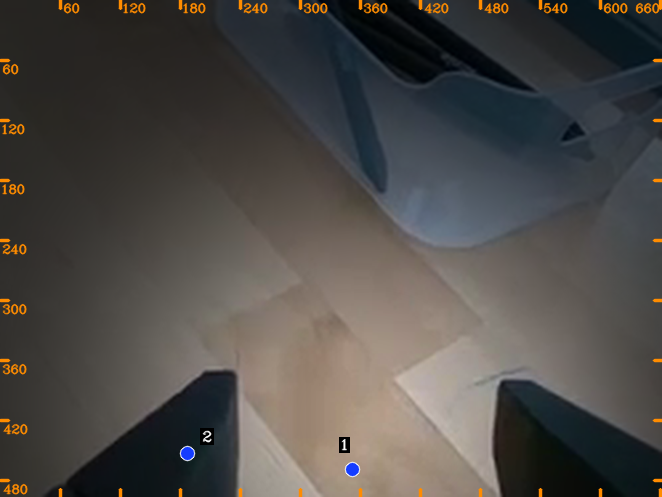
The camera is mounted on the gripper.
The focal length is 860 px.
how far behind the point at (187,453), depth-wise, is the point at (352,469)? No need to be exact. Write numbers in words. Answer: Seven inches
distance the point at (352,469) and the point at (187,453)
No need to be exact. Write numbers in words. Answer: Seven inches
